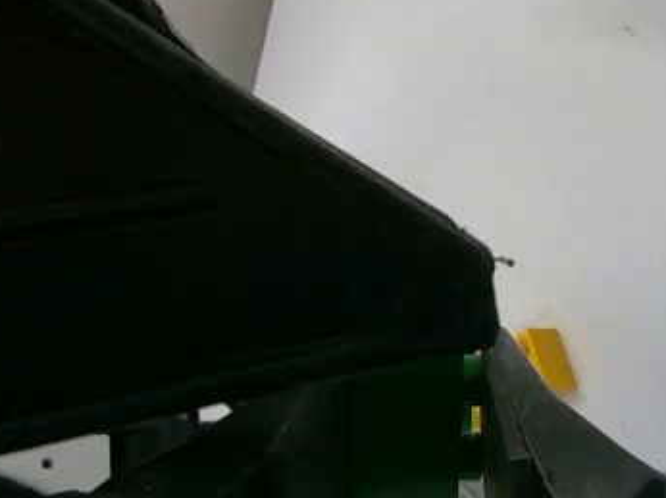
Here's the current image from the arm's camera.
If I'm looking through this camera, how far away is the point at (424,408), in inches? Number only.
5
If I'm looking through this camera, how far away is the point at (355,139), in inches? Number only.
22
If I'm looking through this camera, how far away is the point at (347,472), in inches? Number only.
5
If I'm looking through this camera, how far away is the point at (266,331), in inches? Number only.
3
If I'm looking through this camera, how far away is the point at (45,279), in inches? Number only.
3
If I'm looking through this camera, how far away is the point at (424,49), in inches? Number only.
19
